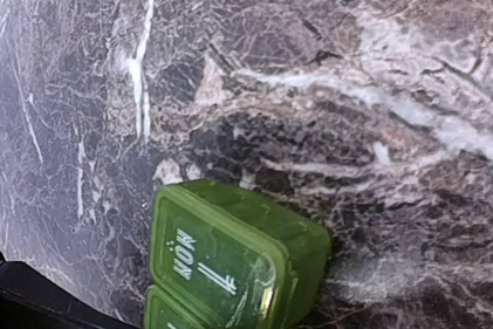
[request] How far is the green pill box at pixel <242, 260> from the marble at pixel <390, 55>, in cm?
[reply] 5.2
[request] 1.9 centimetres: is the green pill box at pixel <242, 260> wider than that? True or false?
[reply] True.
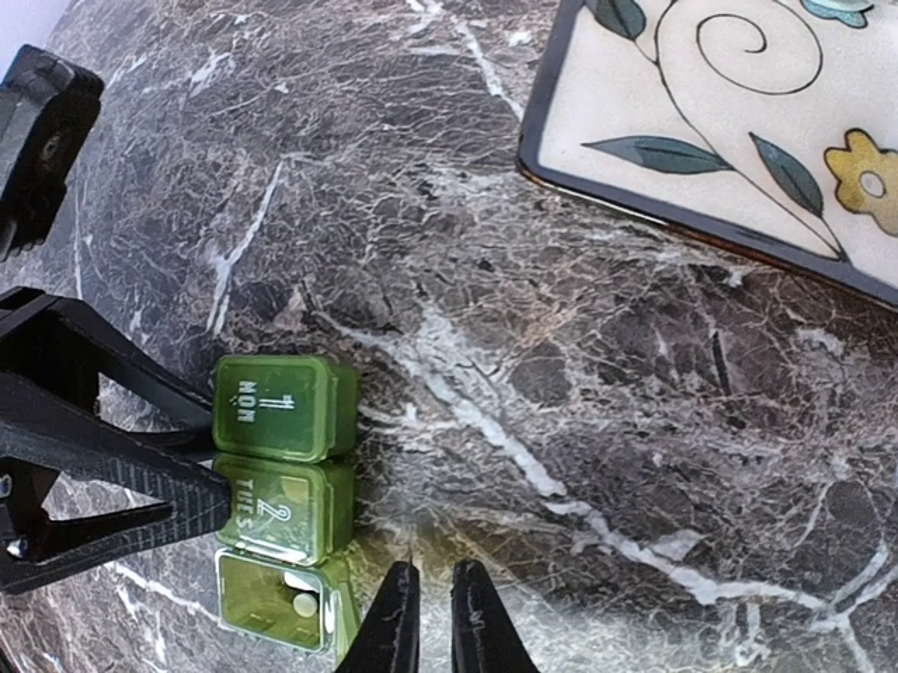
[request] How far is the green pill box at pixel <285, 407> from the flowered square plate at pixel <734, 122>, in cm?
[reply] 14.8
